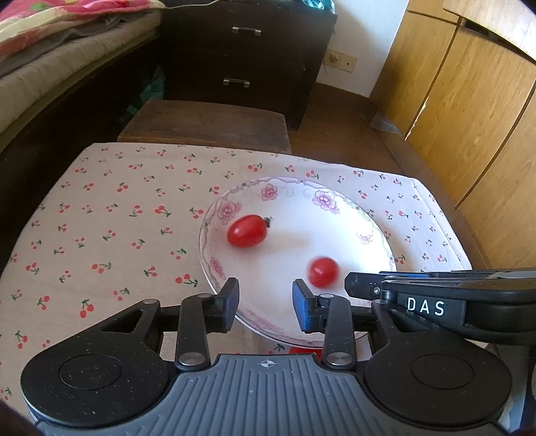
Q: Would tapping the cherry-print cloth located at 112,238 from the right move it closer to the middle of the image?
A: no
Q: If the goal is to get the cherry-print cloth located at 112,238 nearer the photo's vertical midline, should I tap its left or right side?
A: left
